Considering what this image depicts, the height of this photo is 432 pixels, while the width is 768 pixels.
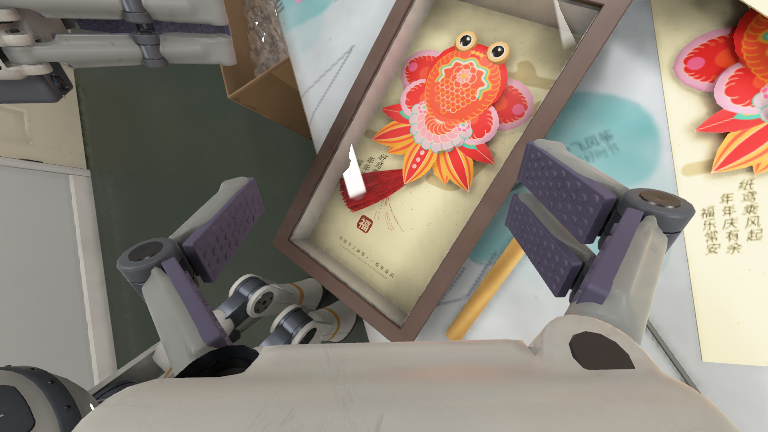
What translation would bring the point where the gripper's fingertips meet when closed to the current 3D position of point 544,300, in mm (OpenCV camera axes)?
(141, 87, 112)

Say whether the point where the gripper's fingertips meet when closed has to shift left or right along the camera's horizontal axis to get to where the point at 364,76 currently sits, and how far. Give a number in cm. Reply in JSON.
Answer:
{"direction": "left", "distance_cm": 2.0}

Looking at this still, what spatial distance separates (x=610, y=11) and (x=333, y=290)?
318 mm

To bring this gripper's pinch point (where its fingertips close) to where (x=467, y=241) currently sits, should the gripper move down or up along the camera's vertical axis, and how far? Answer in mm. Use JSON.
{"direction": "down", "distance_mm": 34}

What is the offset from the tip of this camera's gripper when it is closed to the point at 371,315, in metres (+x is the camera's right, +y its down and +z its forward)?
(-0.013, 0.105, 0.125)

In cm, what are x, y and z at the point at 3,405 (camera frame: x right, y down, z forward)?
(-46.4, 23.1, 33.3)

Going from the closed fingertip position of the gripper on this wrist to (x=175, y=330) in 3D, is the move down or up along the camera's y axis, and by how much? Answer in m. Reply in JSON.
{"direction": "down", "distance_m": 0.039}

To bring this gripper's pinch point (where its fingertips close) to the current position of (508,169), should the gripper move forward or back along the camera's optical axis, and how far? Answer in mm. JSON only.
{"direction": "forward", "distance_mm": 89}

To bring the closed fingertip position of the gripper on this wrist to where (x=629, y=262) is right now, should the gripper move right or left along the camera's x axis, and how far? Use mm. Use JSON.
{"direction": "right", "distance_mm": 49}

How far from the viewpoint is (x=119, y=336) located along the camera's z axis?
1638mm

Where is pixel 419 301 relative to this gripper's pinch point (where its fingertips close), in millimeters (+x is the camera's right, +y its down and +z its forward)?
(30, 87, 109)

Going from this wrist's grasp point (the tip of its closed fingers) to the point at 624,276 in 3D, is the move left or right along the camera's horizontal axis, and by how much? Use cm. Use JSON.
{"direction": "right", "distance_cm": 4.5}

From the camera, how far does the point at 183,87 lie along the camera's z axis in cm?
153.0

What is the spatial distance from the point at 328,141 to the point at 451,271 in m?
0.17

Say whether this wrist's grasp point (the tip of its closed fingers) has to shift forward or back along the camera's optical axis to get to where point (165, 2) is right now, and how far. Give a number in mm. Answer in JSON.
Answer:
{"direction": "forward", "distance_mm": 45}

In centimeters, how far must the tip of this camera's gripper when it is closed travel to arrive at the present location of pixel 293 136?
123.8

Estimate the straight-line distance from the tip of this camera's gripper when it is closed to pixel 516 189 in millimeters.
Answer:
174

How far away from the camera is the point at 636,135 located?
22.4 cm

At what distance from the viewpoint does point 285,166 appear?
49.30 inches

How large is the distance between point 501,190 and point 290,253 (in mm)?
215
